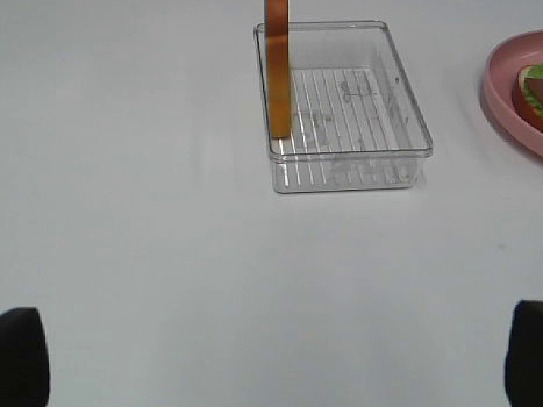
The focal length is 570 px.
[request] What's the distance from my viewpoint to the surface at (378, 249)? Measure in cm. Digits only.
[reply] 44.4
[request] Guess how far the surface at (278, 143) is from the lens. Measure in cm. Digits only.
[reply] 51.9
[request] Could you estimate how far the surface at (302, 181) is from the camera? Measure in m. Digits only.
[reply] 0.477
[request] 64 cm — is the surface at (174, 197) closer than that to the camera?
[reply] Yes.
